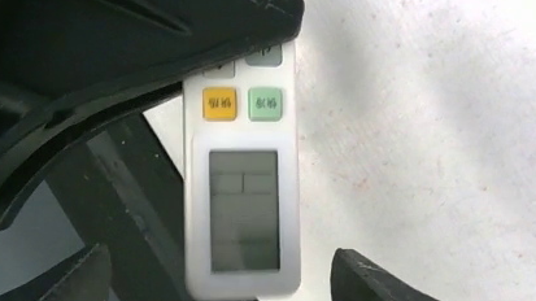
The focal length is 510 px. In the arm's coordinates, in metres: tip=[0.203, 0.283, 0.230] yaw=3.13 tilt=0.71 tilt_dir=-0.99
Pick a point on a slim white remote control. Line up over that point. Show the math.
Slim white remote control: at (240, 123)
Spot straight below the gripper: (222, 254)
Error right in the picture ~ 0.000 m
Error up in the picture ~ 0.037 m
Picture right, in the arm's axes = (cos(yaw), sin(yaw)) = (cos(3.13), sin(3.13)) = (-1.000, 0.012)
Picture up, in the arm's axes = (-sin(yaw), cos(yaw)) = (-0.012, -1.000)
Move = error right * picture right + error up * picture up = 0.000 * (-1.000, 0.012) + 0.037 * (-0.012, -1.000) = (0.000, -0.037) m
Goal = tip + move = (0.203, 0.283) + (0.000, -0.037) = (0.203, 0.246) m
Distance to move = sqrt(0.000**2 + (-0.037)**2) = 0.037 m
Lined up before moving (within 0.02 m)? 0.037 >= 0.02, so no
